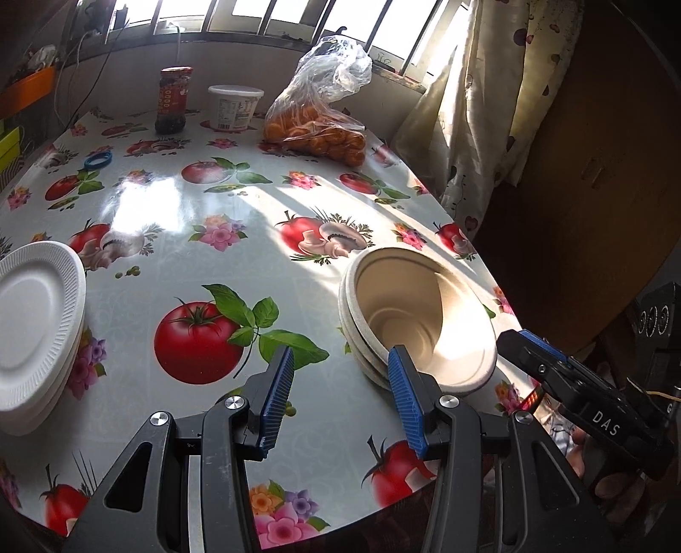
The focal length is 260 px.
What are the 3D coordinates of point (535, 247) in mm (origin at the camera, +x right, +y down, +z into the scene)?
(732, -143, 767)

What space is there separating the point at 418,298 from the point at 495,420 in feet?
0.528

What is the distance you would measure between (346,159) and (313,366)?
0.399 meters

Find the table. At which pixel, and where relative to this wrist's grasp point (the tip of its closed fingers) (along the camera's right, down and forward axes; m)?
[179, 263], offset (-0.141, -0.054, 0.071)

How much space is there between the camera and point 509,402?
0.219 meters

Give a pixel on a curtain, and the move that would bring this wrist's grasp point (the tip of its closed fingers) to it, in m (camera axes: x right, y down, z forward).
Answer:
[481,106], offset (0.355, -0.481, 0.333)

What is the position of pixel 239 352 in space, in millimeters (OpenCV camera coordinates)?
(-71, 48, 174)

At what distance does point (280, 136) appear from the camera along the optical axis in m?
0.414

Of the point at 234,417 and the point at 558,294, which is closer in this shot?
the point at 234,417

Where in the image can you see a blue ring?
[98,159]

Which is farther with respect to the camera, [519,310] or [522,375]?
[519,310]

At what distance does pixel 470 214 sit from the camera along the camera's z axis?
2.035ft

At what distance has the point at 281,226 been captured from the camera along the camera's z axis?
28.0cm

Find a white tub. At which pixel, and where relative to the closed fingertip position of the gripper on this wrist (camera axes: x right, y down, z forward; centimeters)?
[234, 106], offset (-19.7, -37.6, 25.3)

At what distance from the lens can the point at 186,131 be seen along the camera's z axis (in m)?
0.386

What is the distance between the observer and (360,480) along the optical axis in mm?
138

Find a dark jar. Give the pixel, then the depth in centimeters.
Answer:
(173, 100), 31.4 centimeters

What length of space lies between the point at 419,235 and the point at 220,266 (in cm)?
27.9

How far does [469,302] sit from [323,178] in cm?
29.9

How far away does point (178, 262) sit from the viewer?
20.2 cm

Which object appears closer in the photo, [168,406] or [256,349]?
[168,406]

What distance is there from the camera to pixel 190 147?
0.343 metres
